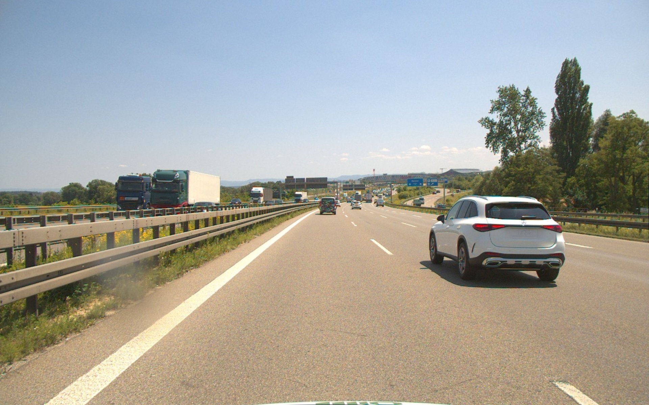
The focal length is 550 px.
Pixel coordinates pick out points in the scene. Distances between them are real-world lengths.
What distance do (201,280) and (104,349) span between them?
4.84 m

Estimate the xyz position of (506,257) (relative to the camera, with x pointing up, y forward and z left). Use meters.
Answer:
(-0.90, 8.97, -2.90)

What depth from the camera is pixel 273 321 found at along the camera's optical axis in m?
6.96

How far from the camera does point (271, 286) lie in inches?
384

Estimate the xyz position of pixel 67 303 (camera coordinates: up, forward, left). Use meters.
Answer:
(-1.34, 7.36, 3.54)

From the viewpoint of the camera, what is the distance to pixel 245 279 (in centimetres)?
1057

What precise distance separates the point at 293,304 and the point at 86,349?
3.23 metres

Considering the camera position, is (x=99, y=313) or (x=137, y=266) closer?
(x=99, y=313)

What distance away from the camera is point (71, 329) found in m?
6.10

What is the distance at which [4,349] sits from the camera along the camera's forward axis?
5423mm

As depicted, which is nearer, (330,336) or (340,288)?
(330,336)

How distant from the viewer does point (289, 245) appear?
732 inches

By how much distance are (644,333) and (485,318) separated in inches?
72.5

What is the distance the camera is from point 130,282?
8.47m

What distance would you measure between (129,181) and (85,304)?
4539 centimetres

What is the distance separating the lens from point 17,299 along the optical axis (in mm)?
5727

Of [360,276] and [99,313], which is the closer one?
[99,313]

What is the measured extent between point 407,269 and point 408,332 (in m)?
6.03

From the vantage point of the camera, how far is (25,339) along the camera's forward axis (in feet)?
18.3

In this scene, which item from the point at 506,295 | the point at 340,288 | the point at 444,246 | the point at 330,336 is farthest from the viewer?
the point at 444,246

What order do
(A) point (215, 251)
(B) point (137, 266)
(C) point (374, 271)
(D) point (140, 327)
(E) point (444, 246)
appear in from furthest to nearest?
(A) point (215, 251) > (E) point (444, 246) > (C) point (374, 271) > (B) point (137, 266) > (D) point (140, 327)

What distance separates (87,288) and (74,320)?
6.70ft

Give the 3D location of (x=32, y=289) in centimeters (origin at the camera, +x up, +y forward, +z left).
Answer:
(-96, 609, 332)
